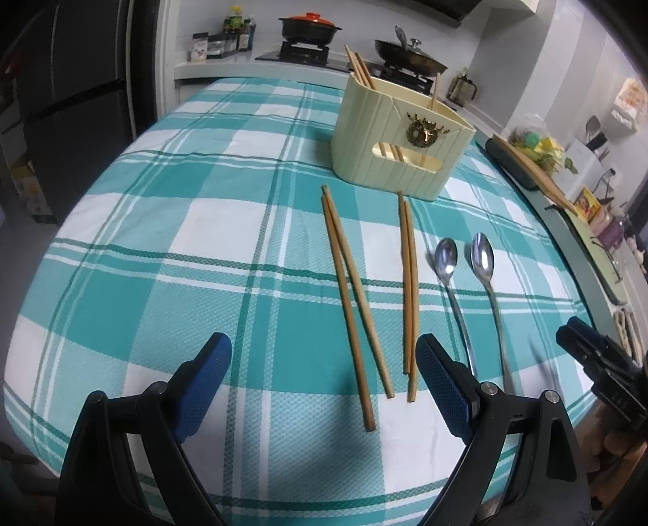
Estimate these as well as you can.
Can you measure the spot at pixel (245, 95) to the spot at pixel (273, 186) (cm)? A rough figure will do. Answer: 39
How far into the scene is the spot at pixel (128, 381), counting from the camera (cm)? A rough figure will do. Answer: 12
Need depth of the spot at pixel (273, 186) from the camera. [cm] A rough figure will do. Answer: 27
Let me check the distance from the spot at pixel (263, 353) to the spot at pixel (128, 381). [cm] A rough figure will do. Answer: 10
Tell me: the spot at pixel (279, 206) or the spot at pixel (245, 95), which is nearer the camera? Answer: spot at pixel (279, 206)
